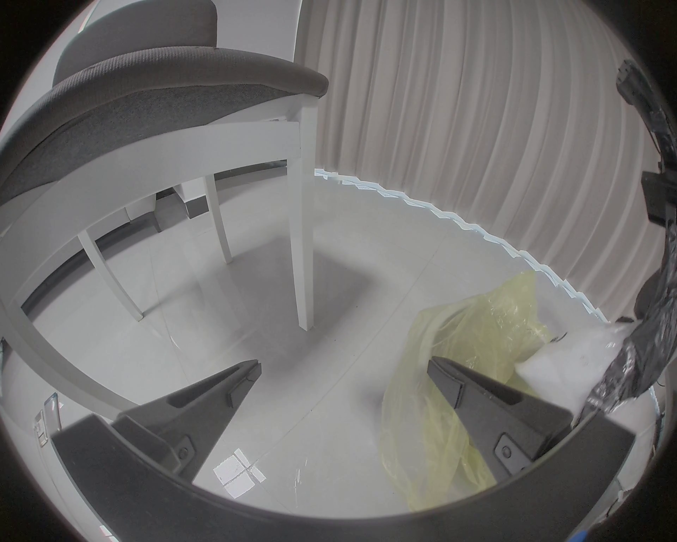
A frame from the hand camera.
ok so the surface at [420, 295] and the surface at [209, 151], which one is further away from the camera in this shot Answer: surface at [420, 295]
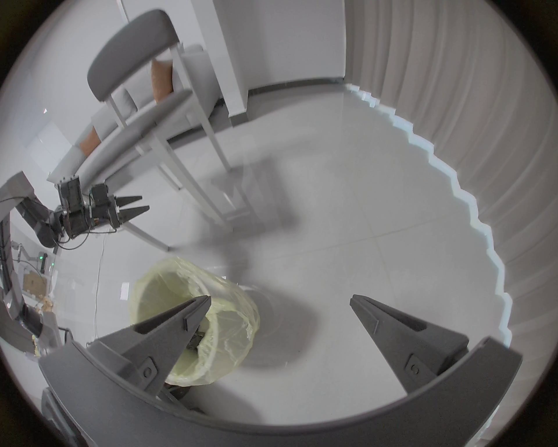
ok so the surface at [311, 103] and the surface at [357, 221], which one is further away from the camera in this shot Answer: surface at [311, 103]
